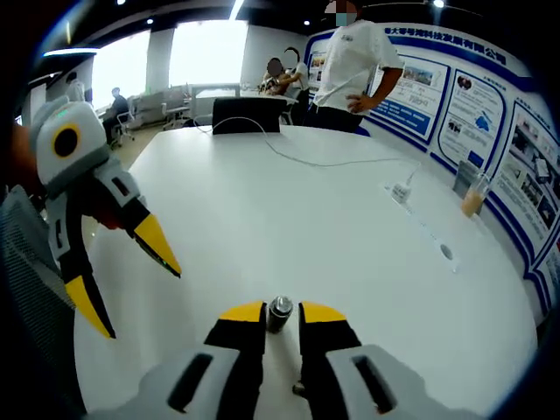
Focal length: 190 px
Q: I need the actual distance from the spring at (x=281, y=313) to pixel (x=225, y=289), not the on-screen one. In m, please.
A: 0.083 m
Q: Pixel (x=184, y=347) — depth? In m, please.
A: 0.113 m
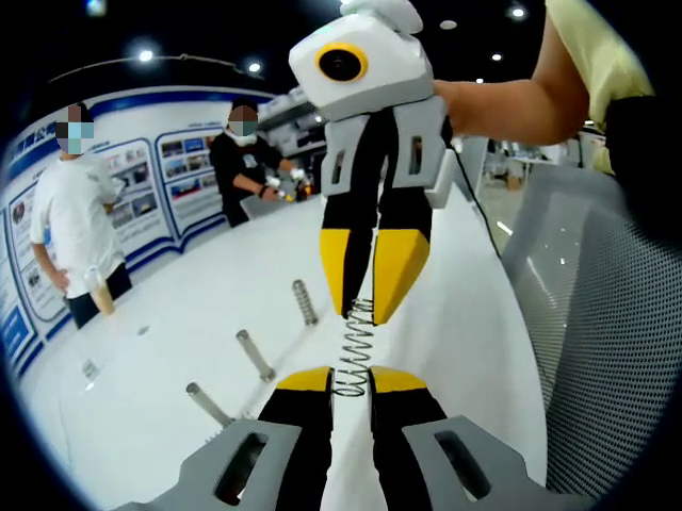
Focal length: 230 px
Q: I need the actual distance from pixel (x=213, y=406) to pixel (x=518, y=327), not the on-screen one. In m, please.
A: 0.287 m
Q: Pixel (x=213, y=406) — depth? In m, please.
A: 0.127 m
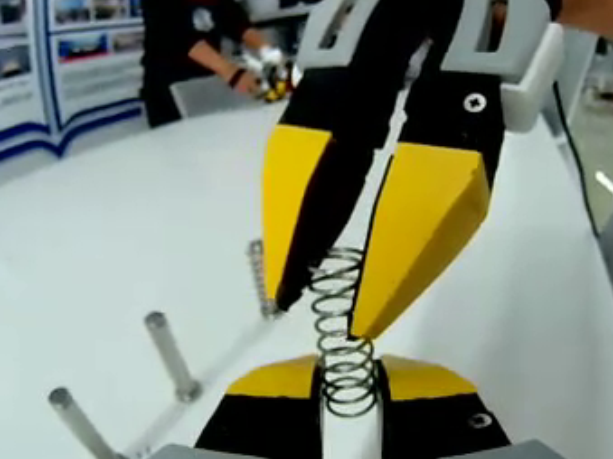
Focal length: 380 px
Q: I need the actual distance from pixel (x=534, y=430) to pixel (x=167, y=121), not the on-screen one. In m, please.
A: 1.540 m
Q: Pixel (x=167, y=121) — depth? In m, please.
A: 1.429 m
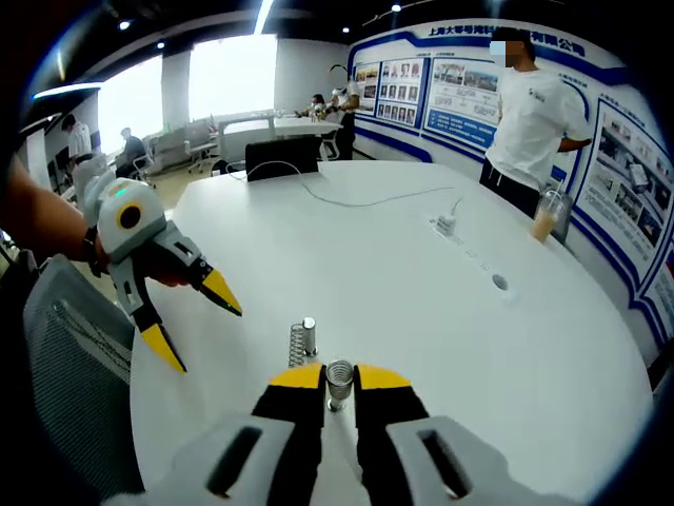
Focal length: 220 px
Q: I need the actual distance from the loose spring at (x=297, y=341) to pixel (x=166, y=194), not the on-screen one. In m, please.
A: 3.498 m
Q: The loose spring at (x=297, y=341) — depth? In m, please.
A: 0.235 m
